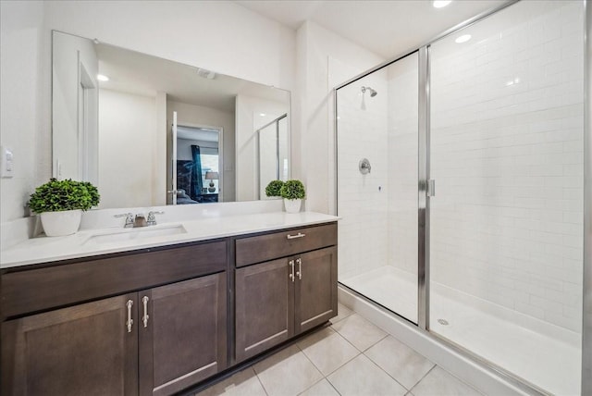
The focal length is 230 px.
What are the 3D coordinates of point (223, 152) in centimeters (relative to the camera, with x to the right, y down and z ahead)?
(-61, -39, 191)

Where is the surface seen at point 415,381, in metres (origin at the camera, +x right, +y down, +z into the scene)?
(0.71, 1.08, 1.33)

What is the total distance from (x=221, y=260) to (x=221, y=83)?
4.81 ft

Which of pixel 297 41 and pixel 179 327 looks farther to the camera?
pixel 297 41

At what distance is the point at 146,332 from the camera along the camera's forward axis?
106cm

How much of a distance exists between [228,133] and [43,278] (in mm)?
1417

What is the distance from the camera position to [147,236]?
4.65 ft

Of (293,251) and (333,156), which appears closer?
(293,251)

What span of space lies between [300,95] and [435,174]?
4.76ft

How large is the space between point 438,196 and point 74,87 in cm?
289

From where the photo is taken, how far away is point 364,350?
5.20 feet

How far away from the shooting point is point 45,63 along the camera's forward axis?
1.30m

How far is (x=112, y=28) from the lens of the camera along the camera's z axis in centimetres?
148

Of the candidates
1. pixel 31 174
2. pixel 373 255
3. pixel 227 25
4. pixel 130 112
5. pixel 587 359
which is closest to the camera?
pixel 587 359

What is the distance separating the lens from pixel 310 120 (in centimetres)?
221

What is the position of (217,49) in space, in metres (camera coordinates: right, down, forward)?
(-0.65, -1.23, 1.87)

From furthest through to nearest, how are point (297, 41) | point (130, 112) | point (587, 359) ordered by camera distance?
point (297, 41) → point (130, 112) → point (587, 359)

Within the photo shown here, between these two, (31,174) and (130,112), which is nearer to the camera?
(31,174)

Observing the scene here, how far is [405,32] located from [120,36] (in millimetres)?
2494

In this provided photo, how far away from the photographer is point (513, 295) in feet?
6.03

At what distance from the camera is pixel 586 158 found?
0.96 meters

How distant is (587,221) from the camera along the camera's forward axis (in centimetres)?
96

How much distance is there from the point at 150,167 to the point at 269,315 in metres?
1.30
